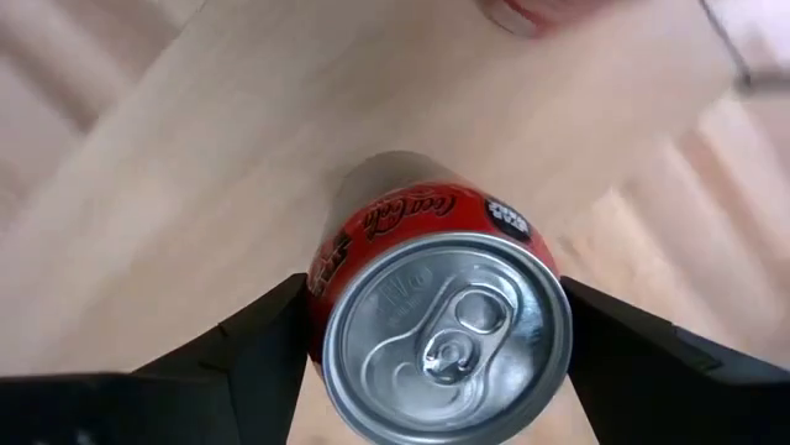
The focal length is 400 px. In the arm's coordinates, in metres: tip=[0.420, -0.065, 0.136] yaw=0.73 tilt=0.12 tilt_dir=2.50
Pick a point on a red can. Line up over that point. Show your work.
Red can: pixel (438, 297)
Going straight down, the gripper lands at: (440, 292)
Offset right in the picture ≈ -0.002 m
Offset up in the picture ≈ 0.010 m
Picture right, in the arm's axes = (cos(yaw), sin(yaw)) = (cos(0.73), sin(0.73)) = (0.745, 0.667)
Picture up, in the arm's axes = (-sin(yaw), cos(yaw)) = (-0.667, 0.745)
Move = offset right * picture right + offset up * picture up = -0.002 * (0.745, 0.667) + 0.010 * (-0.667, 0.745) = (-0.008, 0.006) m
New position = tip + move = (0.420, -0.065) + (-0.008, 0.006) = (0.412, -0.059) m
Distance to move = sqrt((-0.008)^2 + 0.006^2) = 0.010 m
Lined up to begin with (within 0.02 m)? 0.010 < 0.02, so yes
